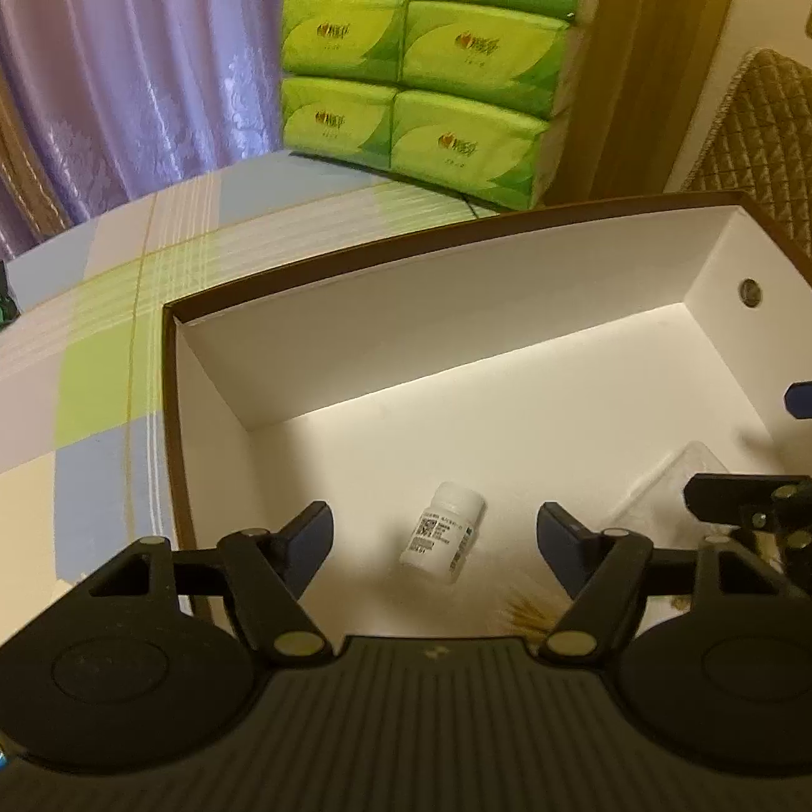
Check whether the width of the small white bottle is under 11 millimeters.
nope
